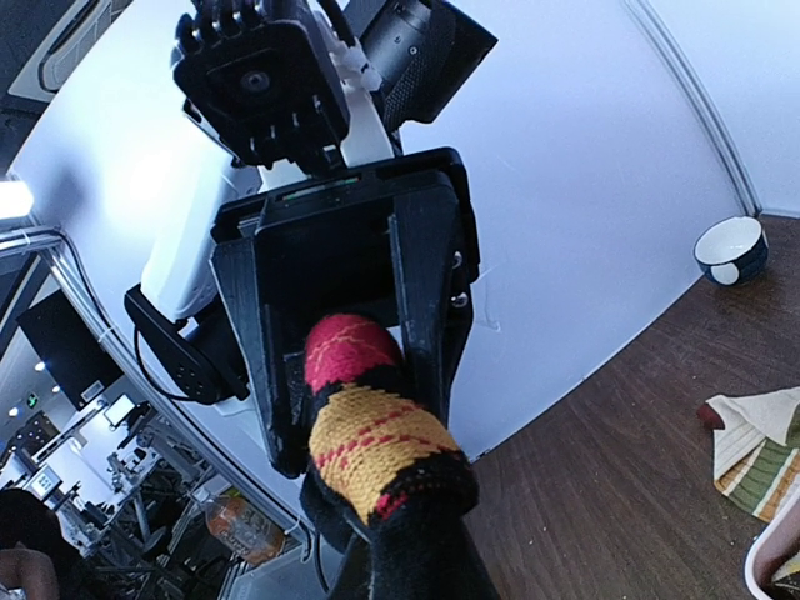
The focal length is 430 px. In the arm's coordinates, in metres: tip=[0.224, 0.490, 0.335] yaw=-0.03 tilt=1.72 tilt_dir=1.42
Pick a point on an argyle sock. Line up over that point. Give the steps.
Argyle sock: pixel (388, 461)
Where the gripper would land: below the picture
Offset right in the picture: about 0.013 m
Offset up in the picture: about -0.014 m, ignoring height (the point only appears above the landing spot because of the viewpoint)
Picture right, in the arm's axes = (cos(yaw), sin(yaw)) = (cos(-0.03), sin(-0.03)) = (1.000, -0.030)
Picture up, in the arm's axes = (-sin(yaw), cos(yaw)) = (0.030, 1.000)
Move = offset right * picture right + offset up * picture up = 0.013 * (1.000, -0.030) + (-0.014) * (0.030, 1.000) = (0.013, -0.014) m
New position = tip + move = (0.224, 0.490) + (0.013, -0.014) = (0.237, 0.476) m
Distance to move = sqrt(0.013^2 + (-0.014)^2) = 0.019 m
Lined up to begin with (within 0.02 m)? 0.019 < 0.02, so yes
